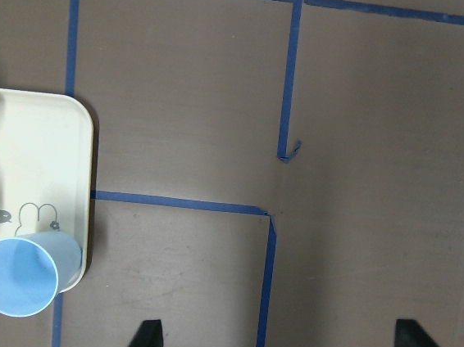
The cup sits 0.424 m from the camera.
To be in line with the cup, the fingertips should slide 0.260 m left.
